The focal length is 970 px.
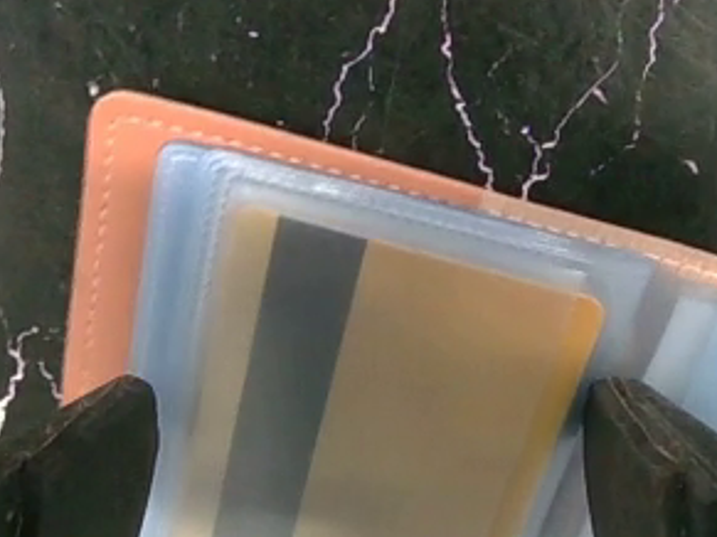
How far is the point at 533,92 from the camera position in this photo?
13.7 centimetres

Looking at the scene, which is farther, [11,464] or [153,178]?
[153,178]

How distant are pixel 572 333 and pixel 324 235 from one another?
1.56 inches

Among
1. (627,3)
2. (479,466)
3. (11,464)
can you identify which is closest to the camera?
(11,464)

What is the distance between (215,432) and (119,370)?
2.3cm

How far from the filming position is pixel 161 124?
15.2 centimetres

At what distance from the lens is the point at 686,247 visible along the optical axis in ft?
0.455

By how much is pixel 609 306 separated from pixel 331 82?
2.07 inches

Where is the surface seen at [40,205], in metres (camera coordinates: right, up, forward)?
(-0.053, 0.010, 0.165)

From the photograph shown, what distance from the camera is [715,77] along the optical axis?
13.0 cm

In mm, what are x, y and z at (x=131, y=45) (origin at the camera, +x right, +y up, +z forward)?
(-34, 34, 150)

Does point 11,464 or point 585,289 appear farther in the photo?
point 585,289

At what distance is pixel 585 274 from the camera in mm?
140

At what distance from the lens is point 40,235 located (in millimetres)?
167

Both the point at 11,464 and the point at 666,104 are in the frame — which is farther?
the point at 666,104

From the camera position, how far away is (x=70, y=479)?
0.112 metres

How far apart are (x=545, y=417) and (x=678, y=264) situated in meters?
0.031

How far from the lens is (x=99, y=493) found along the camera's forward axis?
0.403 feet

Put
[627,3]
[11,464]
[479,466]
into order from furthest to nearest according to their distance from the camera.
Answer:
[479,466] > [627,3] > [11,464]

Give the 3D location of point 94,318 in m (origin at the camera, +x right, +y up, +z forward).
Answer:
(-0.045, -0.009, 0.168)

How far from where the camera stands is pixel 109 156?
0.157 meters

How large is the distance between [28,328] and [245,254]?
5.0 cm

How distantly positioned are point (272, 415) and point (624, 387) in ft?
0.182
